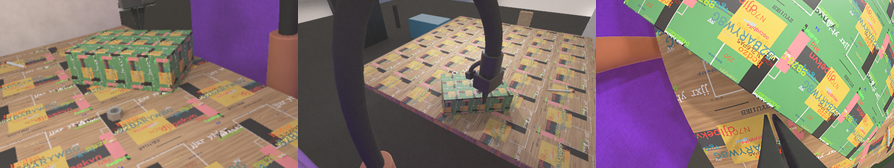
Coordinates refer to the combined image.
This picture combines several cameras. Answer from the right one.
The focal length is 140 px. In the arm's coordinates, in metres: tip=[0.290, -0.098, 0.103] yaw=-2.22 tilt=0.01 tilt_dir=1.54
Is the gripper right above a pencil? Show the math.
Pencil: pixel (888, 137)
Going straight down, the gripper lands at: (760, 91)
Error right in the image ≈ 0.352 m
Error up in the image ≈ -0.153 m
Image right, in the arm's axes = (cos(yaw), sin(yaw)) = (cos(-2.22), sin(-2.22)) = (-0.605, -0.797)
Image up, in the arm's axes = (-sin(yaw), cos(yaw)) = (0.797, -0.605)
Move = error right * image right + error up * image up = 0.352 * (-0.605, -0.797) + (-0.153) * (0.797, -0.605) = (-0.335, -0.188) m
Target = tip + move = (0.290, -0.098) + (-0.335, -0.188) = (-0.045, -0.286) m
Length of the move = sqrt((-0.335)^2 + (-0.188)^2) = 0.384 m
Lined up (within 0.02 m)? 0.384 >= 0.02, so no
